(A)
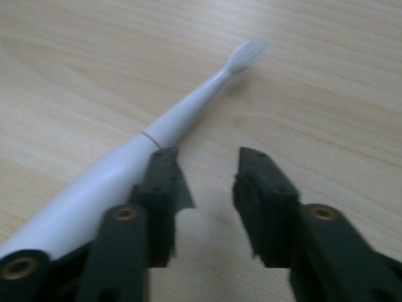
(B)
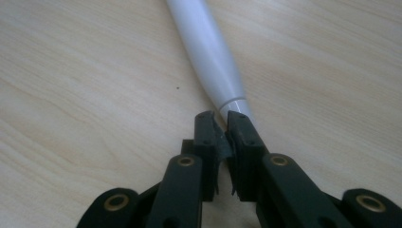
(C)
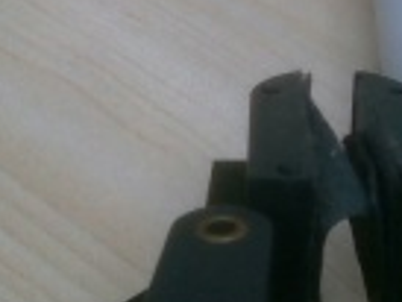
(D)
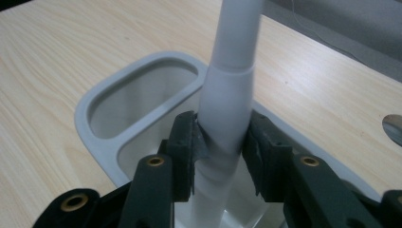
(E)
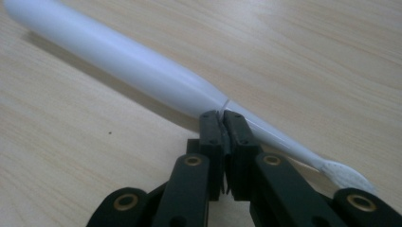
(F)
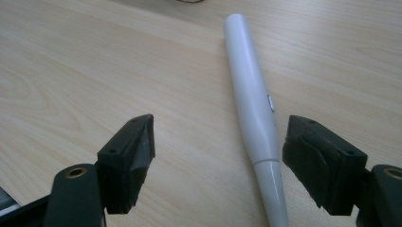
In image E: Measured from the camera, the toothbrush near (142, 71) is 4 inches away.
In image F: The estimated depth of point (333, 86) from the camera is 7 inches.
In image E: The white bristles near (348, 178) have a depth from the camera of 4 inches.
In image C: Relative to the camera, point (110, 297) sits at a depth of 5 inches.
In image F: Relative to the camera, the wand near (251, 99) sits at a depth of 6 inches.
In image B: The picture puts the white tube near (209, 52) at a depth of 4 inches.
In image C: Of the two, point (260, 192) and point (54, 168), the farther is point (54, 168).
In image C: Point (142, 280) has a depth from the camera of 5 inches.
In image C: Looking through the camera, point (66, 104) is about 6 inches away.
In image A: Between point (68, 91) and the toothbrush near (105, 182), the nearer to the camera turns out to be the toothbrush near (105, 182).
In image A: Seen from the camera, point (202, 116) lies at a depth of 6 inches.
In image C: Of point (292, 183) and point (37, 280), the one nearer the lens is point (292, 183).
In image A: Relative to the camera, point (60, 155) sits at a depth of 5 inches.
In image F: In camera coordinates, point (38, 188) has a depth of 6 inches.
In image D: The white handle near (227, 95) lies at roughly 3 inches from the camera.
